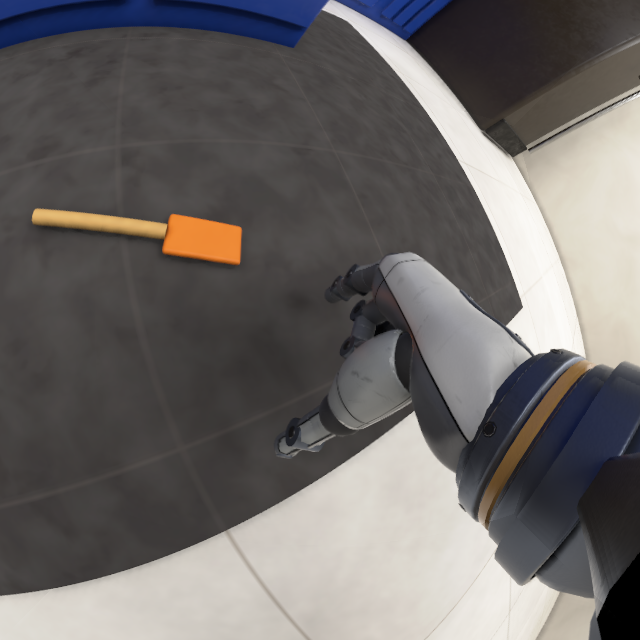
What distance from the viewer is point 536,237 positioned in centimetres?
100.3

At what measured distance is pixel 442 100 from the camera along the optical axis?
830mm

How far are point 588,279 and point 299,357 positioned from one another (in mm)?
2095

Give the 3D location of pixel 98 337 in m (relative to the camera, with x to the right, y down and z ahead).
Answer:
(-0.143, 0.011, 0.147)

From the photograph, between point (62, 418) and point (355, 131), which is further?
point (355, 131)

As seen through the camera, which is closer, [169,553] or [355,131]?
[169,553]

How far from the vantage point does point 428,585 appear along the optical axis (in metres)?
0.241

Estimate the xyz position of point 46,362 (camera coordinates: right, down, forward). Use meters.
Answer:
(-0.174, 0.027, 0.122)

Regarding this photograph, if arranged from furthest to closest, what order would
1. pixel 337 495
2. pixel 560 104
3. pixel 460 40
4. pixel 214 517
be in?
pixel 460 40 > pixel 560 104 > pixel 337 495 > pixel 214 517

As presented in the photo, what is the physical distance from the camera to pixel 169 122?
205 millimetres

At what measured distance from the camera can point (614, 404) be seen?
3.3cm

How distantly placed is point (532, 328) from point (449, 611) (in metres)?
0.667

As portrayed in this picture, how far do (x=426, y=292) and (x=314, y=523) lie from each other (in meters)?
0.210

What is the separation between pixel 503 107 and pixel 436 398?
156.8cm

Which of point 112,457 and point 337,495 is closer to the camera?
point 112,457

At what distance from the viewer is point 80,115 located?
0.153 metres

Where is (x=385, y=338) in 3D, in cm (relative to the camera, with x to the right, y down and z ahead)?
(2.4, 0.7, 10.2)

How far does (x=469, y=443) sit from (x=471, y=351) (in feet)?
0.083

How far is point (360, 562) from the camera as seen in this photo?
0.682ft

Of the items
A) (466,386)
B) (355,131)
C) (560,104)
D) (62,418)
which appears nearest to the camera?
(466,386)

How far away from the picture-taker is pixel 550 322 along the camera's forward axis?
77.1cm

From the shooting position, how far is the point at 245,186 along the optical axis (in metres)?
0.235

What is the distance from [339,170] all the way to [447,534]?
19.10 inches
